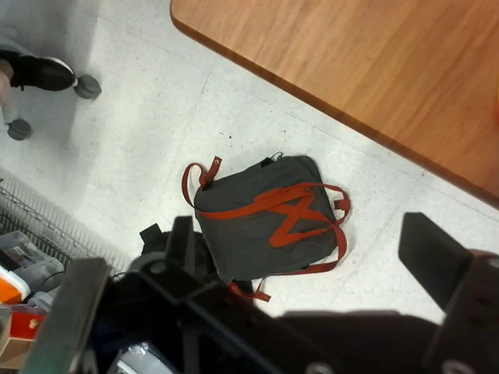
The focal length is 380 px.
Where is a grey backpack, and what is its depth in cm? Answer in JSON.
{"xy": [270, 227], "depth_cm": 97.7}
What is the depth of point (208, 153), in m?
1.101
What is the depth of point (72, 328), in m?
0.088
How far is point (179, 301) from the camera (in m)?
0.095
